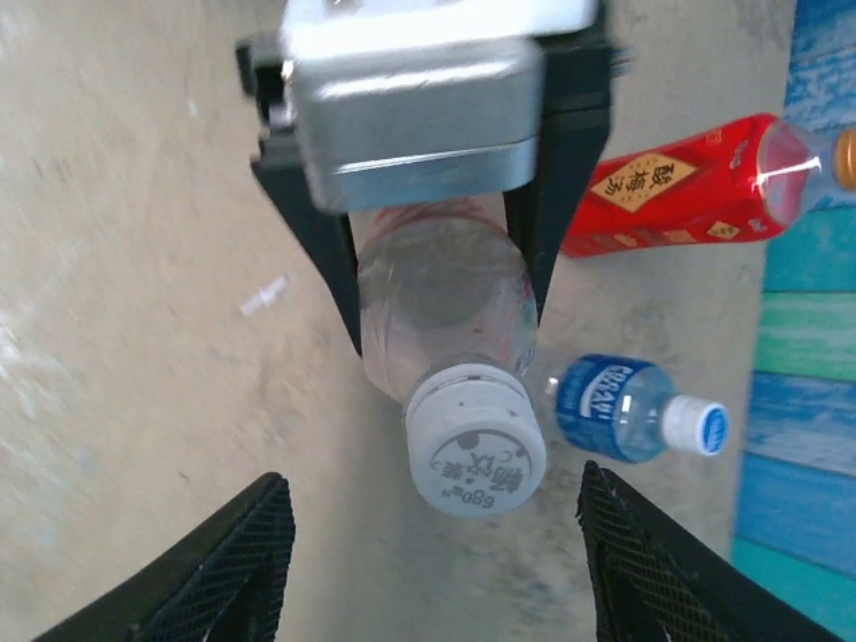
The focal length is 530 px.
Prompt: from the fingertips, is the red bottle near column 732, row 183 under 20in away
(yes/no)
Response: Yes

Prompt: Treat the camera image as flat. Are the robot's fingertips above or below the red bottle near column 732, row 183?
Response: Below

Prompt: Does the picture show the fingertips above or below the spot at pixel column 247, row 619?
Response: Above

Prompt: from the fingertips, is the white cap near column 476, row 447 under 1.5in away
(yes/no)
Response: Yes

